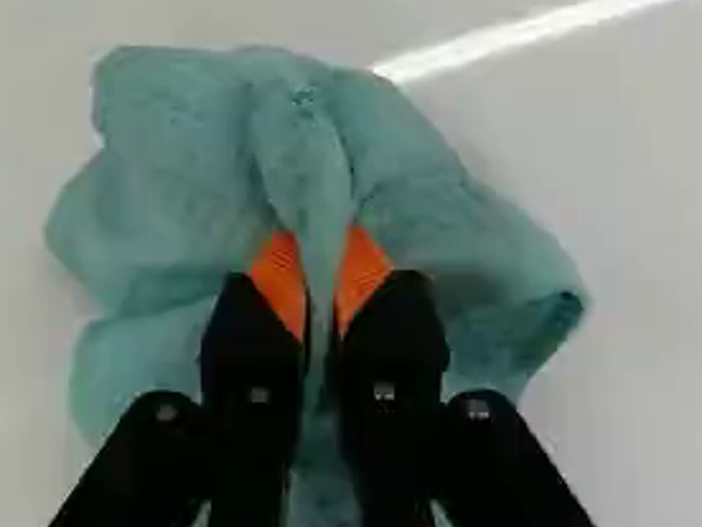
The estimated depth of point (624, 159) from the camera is 28.1 centimeters.
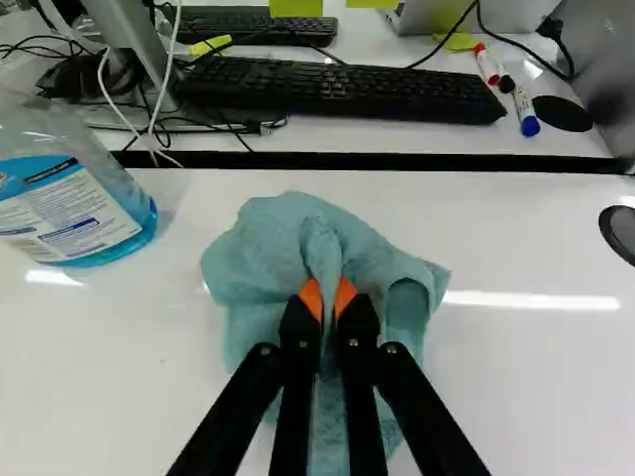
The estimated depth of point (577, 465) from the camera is 14.4 centimeters.
